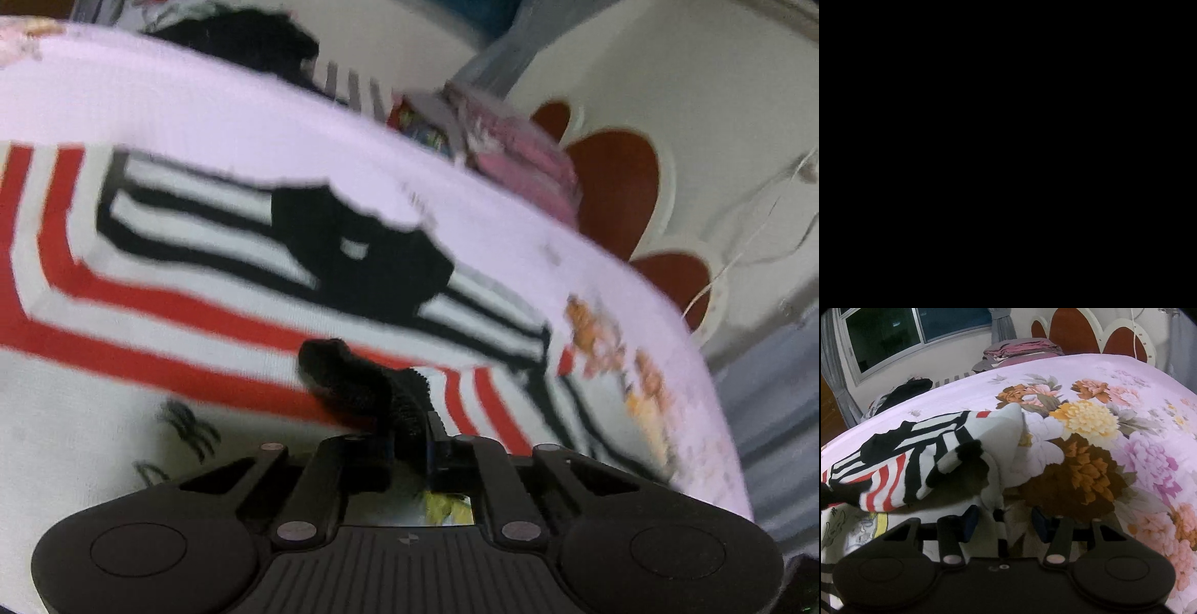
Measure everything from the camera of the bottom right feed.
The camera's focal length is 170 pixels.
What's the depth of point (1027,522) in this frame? about 0.156 metres
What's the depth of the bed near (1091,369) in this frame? about 0.390 metres
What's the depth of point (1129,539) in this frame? about 0.060 metres
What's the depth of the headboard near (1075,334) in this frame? about 0.883 metres
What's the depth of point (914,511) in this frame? about 0.174 metres
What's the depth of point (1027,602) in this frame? about 0.038 metres
